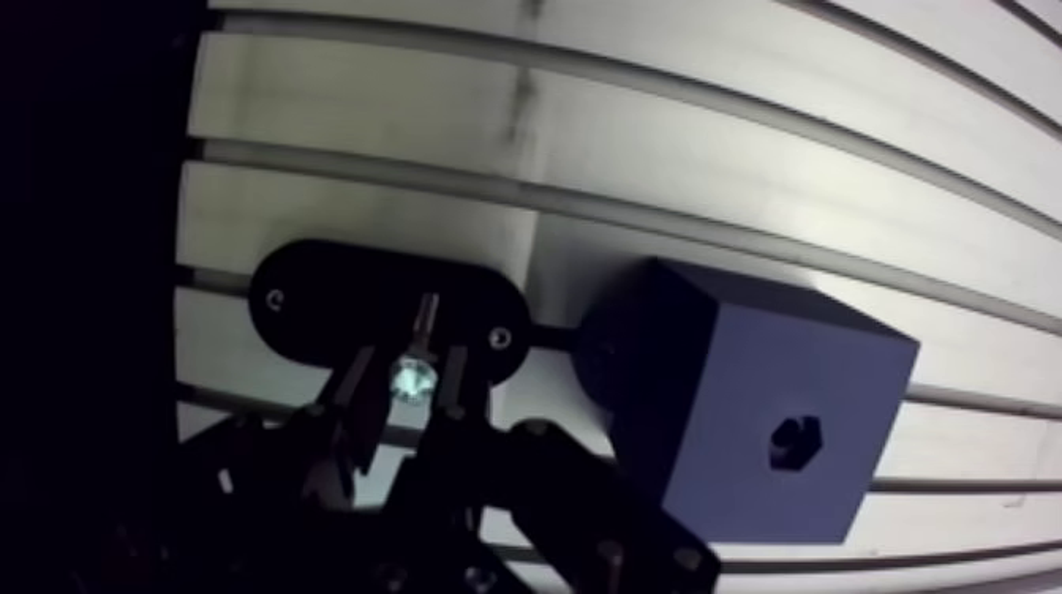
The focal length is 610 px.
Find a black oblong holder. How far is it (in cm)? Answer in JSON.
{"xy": [334, 299], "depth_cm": 20.5}
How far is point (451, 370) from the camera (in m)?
0.157
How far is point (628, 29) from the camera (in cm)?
19.7
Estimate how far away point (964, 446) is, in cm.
25.4
